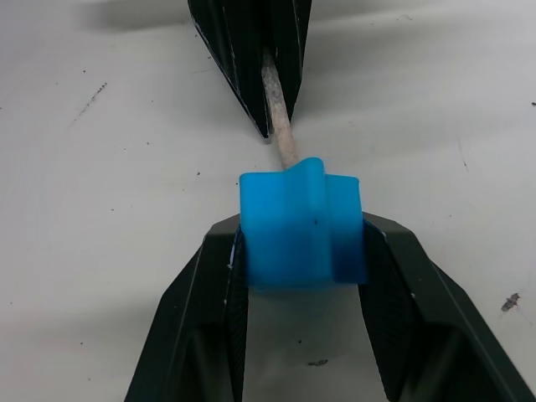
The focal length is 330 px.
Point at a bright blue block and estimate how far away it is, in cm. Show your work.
Location: (297, 239)
Edges: (297, 163), (307, 287)
Size in the image = sqrt((307 - 297)**2 + (287 - 163)**2) = 124 px
Physical size ~ 2.9 cm
Depth = focal length * physical size / size in the image = 330 * 2.9 / 124 = 7.7 cm
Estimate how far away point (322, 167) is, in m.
0.076
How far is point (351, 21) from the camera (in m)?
0.136
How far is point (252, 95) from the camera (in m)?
0.096
